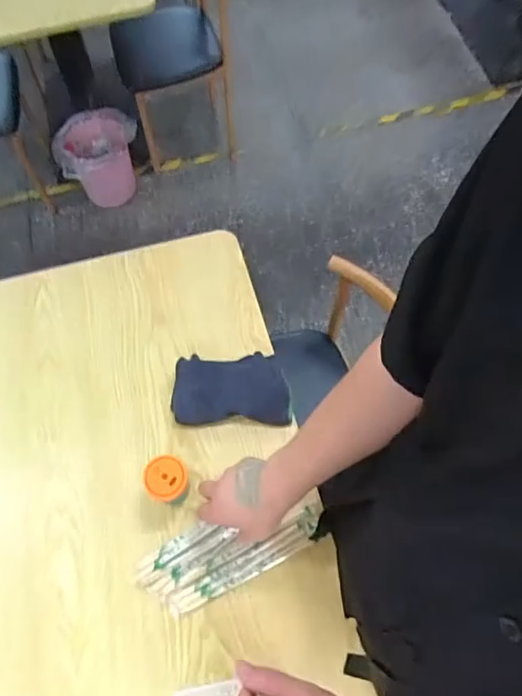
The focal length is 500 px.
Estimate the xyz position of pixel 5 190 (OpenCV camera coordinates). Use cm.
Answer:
(-90.0, -55.6, 171.9)

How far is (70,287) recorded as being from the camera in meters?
0.870

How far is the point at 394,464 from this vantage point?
0.424 meters

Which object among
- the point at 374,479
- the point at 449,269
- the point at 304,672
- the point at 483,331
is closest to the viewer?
the point at 483,331

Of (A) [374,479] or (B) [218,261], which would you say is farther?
(B) [218,261]

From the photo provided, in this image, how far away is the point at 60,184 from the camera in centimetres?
172.6

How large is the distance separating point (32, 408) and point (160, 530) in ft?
0.890

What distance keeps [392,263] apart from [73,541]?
52.99 inches

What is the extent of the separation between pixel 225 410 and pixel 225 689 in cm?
34.7

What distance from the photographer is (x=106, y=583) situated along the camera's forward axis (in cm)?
65.5

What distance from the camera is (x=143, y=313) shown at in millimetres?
869

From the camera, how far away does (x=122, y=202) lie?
169.3 centimetres

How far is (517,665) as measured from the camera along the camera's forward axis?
11.21 inches

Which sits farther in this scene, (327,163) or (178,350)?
(327,163)

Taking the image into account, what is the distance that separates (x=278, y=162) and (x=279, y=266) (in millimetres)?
443

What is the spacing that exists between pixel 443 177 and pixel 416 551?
1.689 metres

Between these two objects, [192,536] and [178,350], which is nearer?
[192,536]

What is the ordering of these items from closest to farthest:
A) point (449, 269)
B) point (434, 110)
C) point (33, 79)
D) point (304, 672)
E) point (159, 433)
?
point (449, 269)
point (304, 672)
point (159, 433)
point (33, 79)
point (434, 110)

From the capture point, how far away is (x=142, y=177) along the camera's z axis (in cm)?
171.4

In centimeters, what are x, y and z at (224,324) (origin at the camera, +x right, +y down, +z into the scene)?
(-6.3, -3.9, 85.4)

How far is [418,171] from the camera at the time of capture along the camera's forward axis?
1.811m

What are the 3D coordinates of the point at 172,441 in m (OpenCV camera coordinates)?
(-0.136, 0.143, 0.758)

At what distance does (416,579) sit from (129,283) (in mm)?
695
